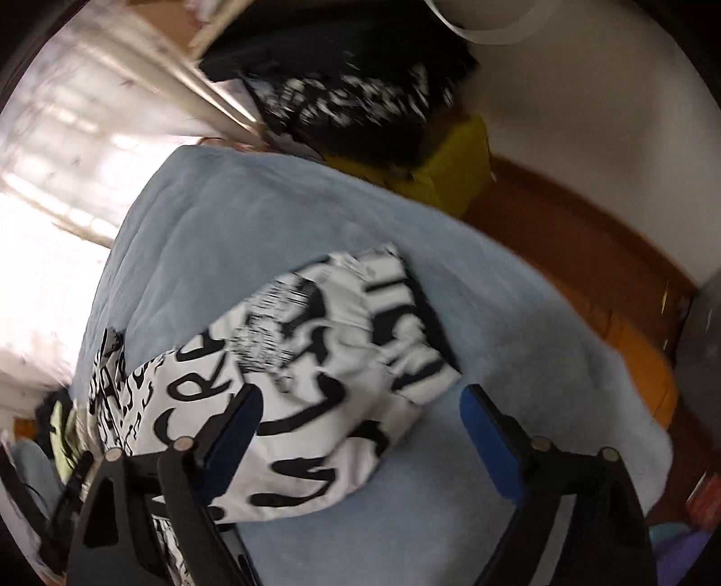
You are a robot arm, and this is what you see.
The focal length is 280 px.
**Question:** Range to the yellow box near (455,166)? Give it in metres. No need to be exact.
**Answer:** 0.56 metres

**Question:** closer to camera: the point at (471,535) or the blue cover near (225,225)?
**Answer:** the point at (471,535)

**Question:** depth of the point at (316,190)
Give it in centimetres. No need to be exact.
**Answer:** 27 centimetres

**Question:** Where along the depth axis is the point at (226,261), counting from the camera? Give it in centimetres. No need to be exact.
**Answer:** 28 centimetres

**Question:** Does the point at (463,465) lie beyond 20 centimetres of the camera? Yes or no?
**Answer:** no

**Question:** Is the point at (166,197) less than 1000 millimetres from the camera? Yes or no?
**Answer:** yes

